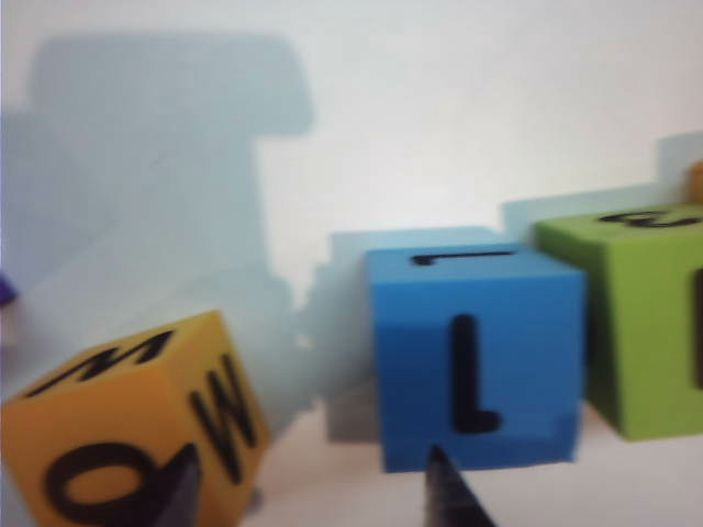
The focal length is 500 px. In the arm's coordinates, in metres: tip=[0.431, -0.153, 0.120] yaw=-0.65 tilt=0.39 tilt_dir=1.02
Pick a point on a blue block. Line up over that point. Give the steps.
Blue block: at (479, 323)
Spot straight below the gripper: (343, 348)
Offset right in the image ~ 0.036 m
Offset up in the image ~ 0.022 m
Image right, in the arm's axes = (cos(yaw), sin(yaw)) = (cos(-0.65), sin(-0.65)) = (0.796, -0.605)
Image up, in the arm's axes = (-sin(yaw), cos(yaw)) = (0.605, 0.796)
Move = offset right * image right + offset up * image up = 0.036 * (0.796, -0.605) + 0.022 * (0.605, 0.796) = (0.042, -0.004) m
New position = tip + move = (0.431, -0.153) + (0.042, -0.004) = (0.473, -0.157) m
Length of the move = sqrt(0.042**2 + (-0.004)**2) = 0.042 m
Lined up already (within 0.02 m)? 0.042 >= 0.02, so no
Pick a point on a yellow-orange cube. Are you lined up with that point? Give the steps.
Yellow-orange cube: at (103, 419)
Spot straight below the gripper: (343, 348)
Offset right in the image ~ -0.056 m
Offset up in the image ~ -0.006 m
Image right, in the arm's axes = (cos(yaw), sin(yaw)) = (cos(-0.65), sin(-0.65)) = (0.796, -0.605)
Image up, in the arm's axes = (-sin(yaw), cos(yaw)) = (0.605, 0.796)
Move = offset right * image right + offset up * image up = -0.056 * (0.796, -0.605) + (-0.006) * (0.605, 0.796) = (-0.048, 0.029) m
New position = tip + move = (0.431, -0.153) + (-0.048, 0.029) = (0.383, -0.124) m
Length of the move = sqrt((-0.048)**2 + 0.029**2) = 0.056 m
Lined up (within 0.02 m)? 0.056 >= 0.02, so no
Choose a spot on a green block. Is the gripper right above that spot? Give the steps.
Green block: at (640, 257)
Spot straight below the gripper: (343, 348)
Offset right in the image ~ 0.072 m
Offset up in the image ~ 0.039 m
Image right, in the arm's axes = (cos(yaw), sin(yaw)) = (cos(-0.65), sin(-0.65)) = (0.796, -0.605)
Image up, in the arm's axes = (-sin(yaw), cos(yaw)) = (0.605, 0.796)
Move = offset right * image right + offset up * image up = 0.072 * (0.796, -0.605) + 0.039 * (0.605, 0.796) = (0.081, -0.013) m
New position = tip + move = (0.431, -0.153) + (0.081, -0.013) = (0.512, -0.166) m
Length of the move = sqrt(0.081**2 + (-0.013)**2) = 0.082 m
Lined up (within 0.02 m)? 0.082 >= 0.02, so no
